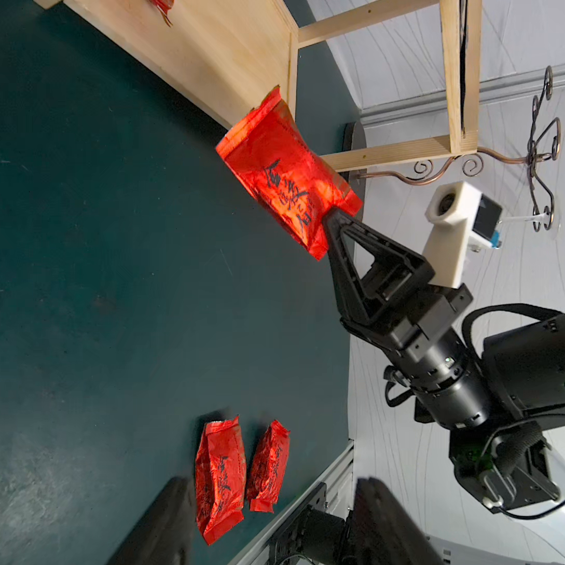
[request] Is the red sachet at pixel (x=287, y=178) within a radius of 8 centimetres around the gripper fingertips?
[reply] no
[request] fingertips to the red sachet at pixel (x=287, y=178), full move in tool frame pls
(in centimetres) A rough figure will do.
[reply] right: 1, up: 5, forward: 17
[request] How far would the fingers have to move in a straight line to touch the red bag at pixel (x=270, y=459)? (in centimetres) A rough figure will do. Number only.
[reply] 34
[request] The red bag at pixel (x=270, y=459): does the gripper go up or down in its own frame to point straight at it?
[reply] down
